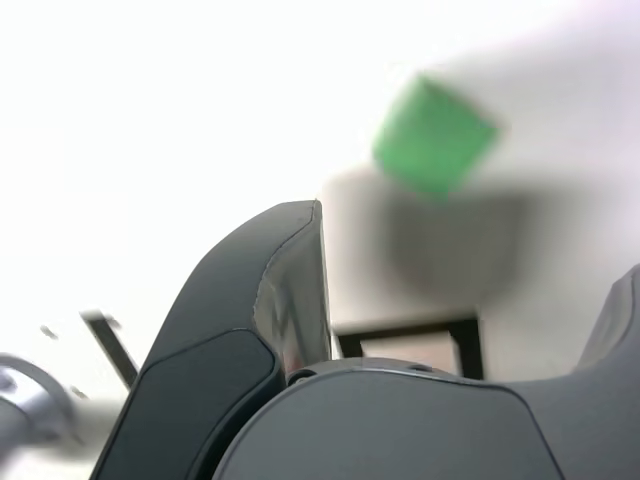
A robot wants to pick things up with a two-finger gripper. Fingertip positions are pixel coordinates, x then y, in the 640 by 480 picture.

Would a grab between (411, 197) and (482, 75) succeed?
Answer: Yes

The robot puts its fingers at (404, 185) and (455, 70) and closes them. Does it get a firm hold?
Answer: Yes

